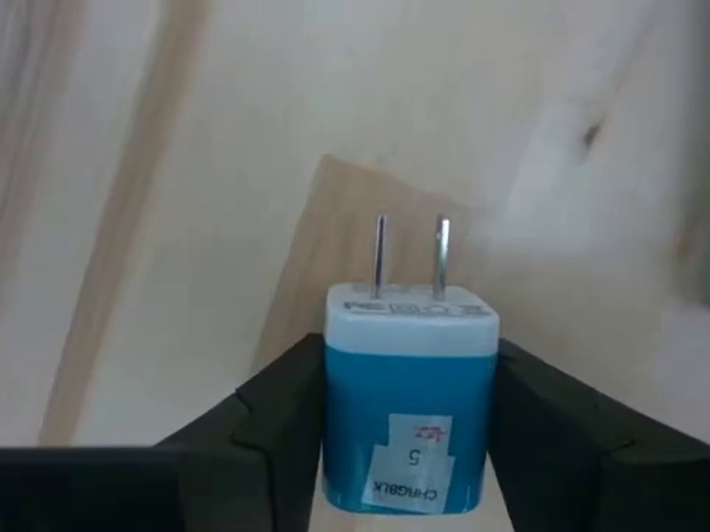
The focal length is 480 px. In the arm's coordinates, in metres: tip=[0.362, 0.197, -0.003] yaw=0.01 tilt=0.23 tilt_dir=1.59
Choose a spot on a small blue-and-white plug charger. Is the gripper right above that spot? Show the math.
Small blue-and-white plug charger: pixel (408, 398)
Going straight down, the gripper lands at: (401, 349)
Gap right in the picture ≈ -0.001 m
Gap up in the picture ≈ -0.001 m
Picture right, in the arm's axes = (cos(yaw), sin(yaw)) = (cos(0.01), sin(0.01)) = (1.000, 0.010)
Picture up, in the arm's axes = (-sin(yaw), cos(yaw)) = (-0.010, 1.000)
Move = gap right × picture right + gap up × picture up = -0.001 × (1.000, 0.010) + (-0.001) × (-0.010, 1.000) = (-0.001, -0.001) m
Target = tip + move = (0.362, 0.197) + (-0.001, -0.001) = (0.361, 0.196) m
Distance to move = √((-0.001)² + (-0.001)²) = 0.001 m
Lined up (within 0.02 m)? 0.001 < 0.02, so yes
